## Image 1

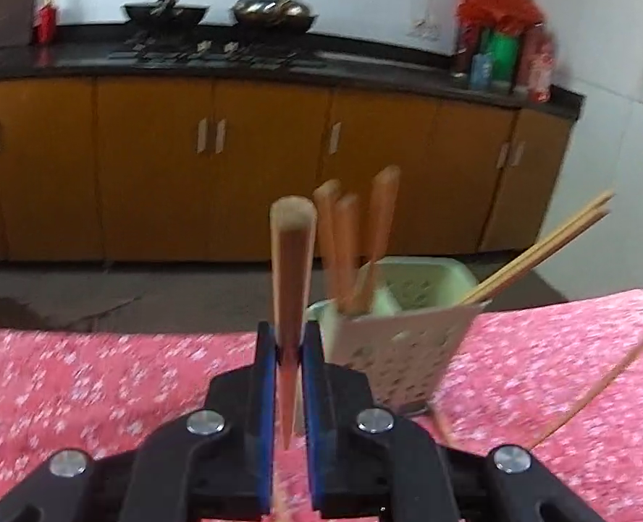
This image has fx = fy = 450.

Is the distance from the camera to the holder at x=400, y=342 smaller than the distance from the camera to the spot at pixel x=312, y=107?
yep
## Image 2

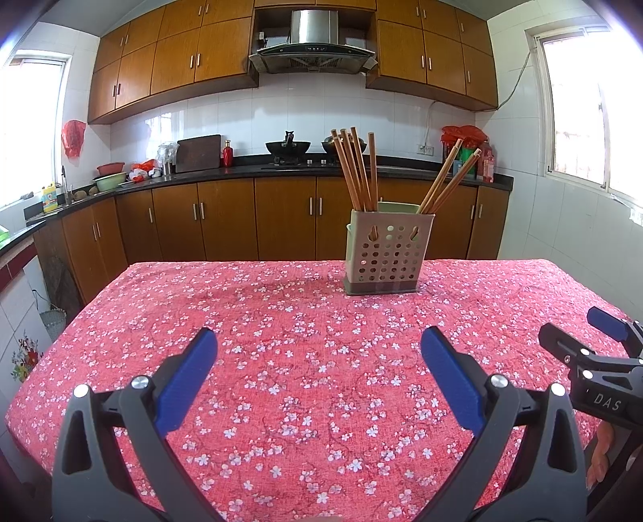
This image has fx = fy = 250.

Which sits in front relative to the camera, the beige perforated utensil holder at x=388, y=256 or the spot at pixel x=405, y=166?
the beige perforated utensil holder at x=388, y=256
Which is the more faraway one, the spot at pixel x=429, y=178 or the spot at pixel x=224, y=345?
the spot at pixel x=429, y=178
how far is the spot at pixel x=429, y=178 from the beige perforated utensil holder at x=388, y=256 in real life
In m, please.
around 1.27 m
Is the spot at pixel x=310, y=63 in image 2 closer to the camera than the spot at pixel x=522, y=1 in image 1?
yep
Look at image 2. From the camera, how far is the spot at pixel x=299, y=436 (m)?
around 0.17 m
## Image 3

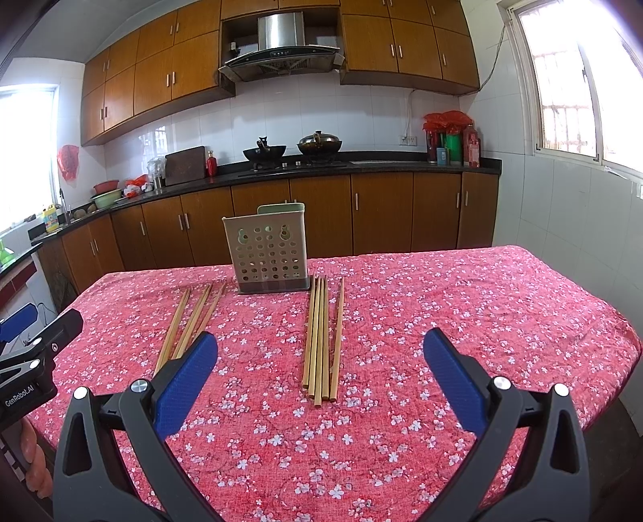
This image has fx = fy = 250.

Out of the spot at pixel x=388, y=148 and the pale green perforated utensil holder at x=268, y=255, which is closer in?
the pale green perforated utensil holder at x=268, y=255
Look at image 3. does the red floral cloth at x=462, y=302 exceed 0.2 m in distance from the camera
yep
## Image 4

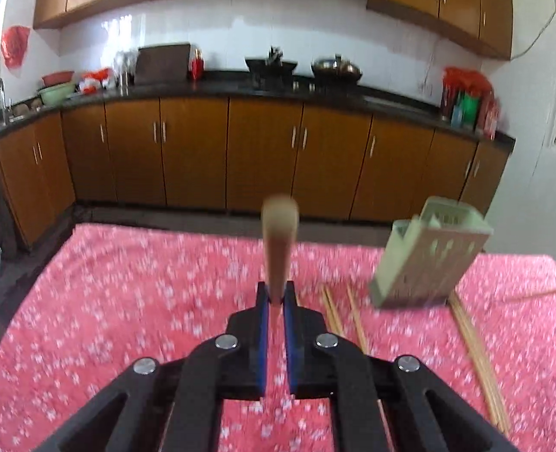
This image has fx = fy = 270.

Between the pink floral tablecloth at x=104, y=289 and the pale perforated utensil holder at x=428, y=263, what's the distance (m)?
around 0.39 m
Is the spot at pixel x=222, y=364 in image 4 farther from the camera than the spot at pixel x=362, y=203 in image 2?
nope
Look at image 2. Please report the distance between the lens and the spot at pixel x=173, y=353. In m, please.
around 0.24 m
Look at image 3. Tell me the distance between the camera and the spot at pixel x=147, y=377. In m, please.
around 0.22 m
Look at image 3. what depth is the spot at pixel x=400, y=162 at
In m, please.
around 1.54 m
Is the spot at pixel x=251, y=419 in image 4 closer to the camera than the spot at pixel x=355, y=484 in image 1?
nope
